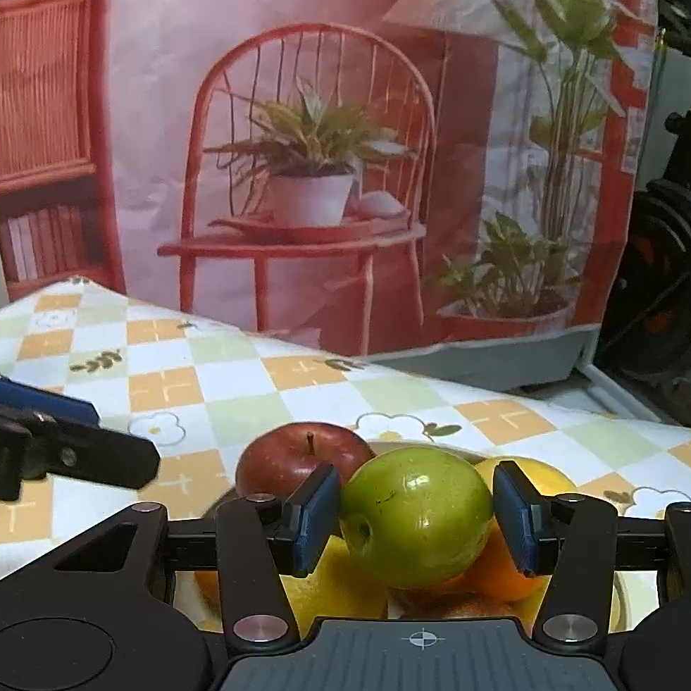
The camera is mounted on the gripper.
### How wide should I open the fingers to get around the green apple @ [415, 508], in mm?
39 mm

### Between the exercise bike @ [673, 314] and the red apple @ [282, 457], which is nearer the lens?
the red apple

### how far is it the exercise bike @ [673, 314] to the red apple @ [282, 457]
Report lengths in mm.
1138 mm

